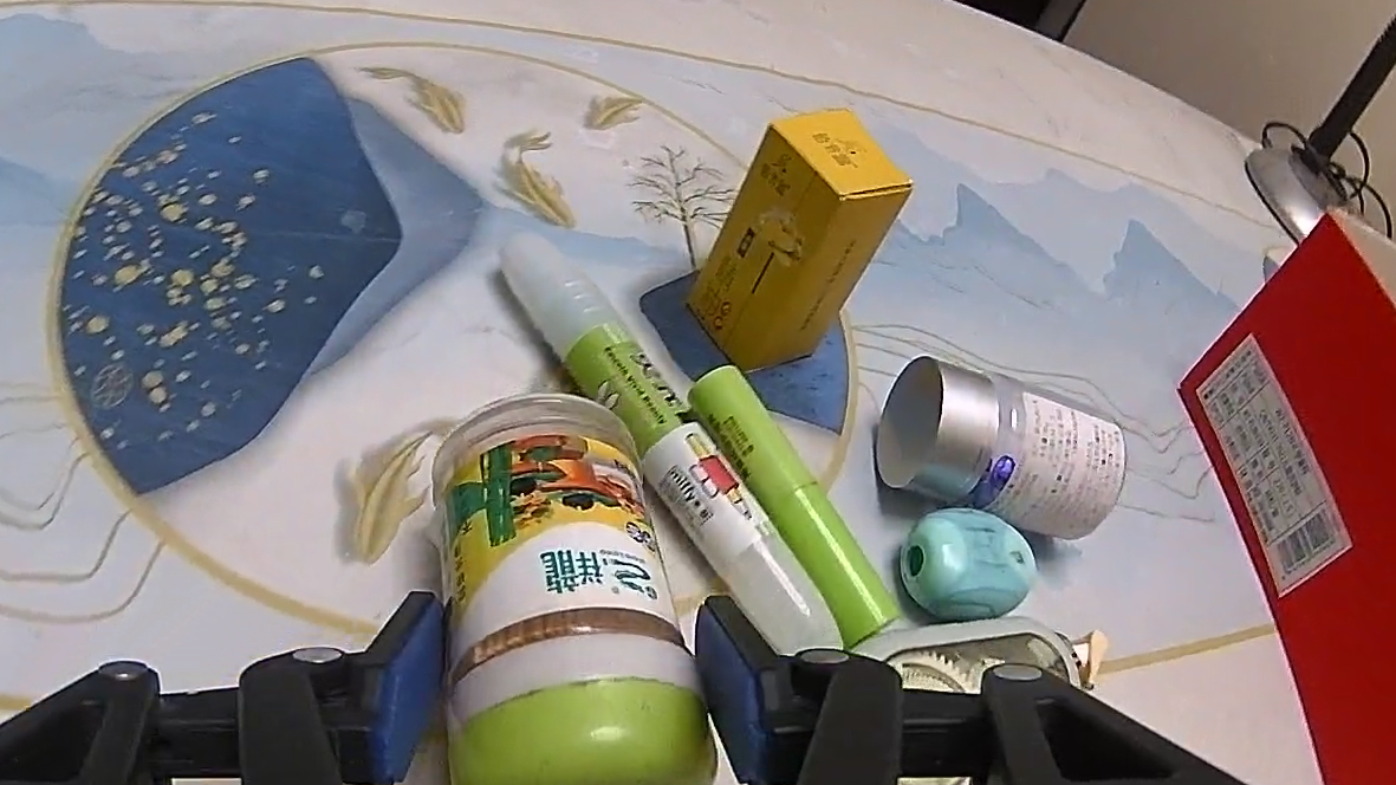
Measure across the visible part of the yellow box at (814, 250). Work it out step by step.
Real span ~ 4.1 cm
Edges: (736, 203), (859, 277)
Span in the image = sqrt((859 - 736)**2 + (277 - 203)**2) = 144 px
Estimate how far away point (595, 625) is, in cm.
13.2
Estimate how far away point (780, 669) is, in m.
0.110
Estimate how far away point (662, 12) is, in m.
0.408
